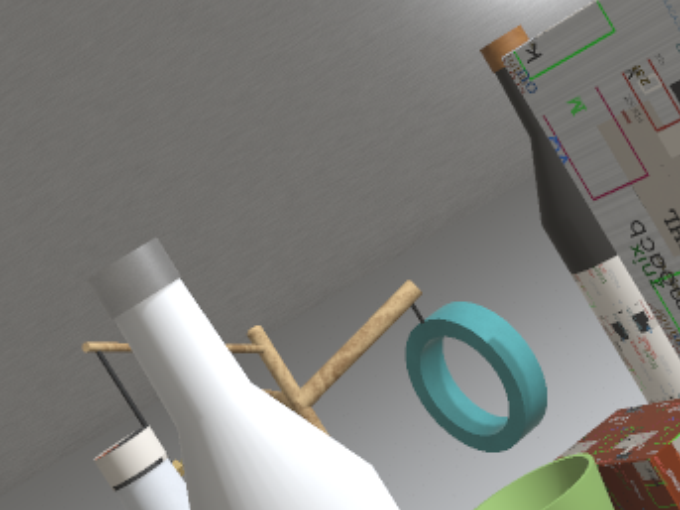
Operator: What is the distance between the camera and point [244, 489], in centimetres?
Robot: 55.5 cm or so.
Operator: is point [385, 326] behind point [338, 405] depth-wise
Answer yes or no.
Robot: No.
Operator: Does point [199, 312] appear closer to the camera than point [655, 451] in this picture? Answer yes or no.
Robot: Yes.
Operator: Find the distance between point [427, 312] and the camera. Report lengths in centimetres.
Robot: Roughly 253.5 cm.
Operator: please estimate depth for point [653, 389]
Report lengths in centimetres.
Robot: Estimated at 98.3 cm.
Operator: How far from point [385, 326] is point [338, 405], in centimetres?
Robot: Close to 113.0 cm.
